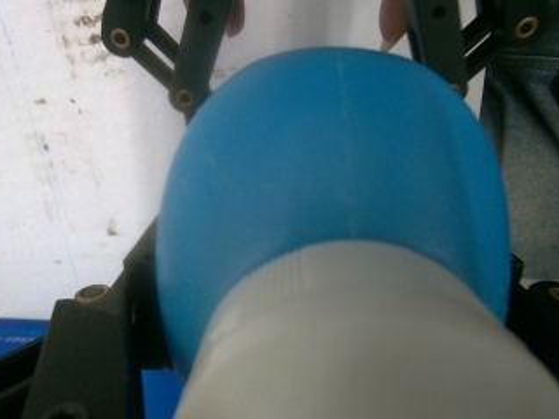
the point at 275,135 depth:
8 cm.
camera-to-point at 229,203 distance:
8 cm.
depth gap the point at 84,81 vs the point at 271,182:
17 cm.
the point at 390,203 depth from viewpoint:
7 cm.
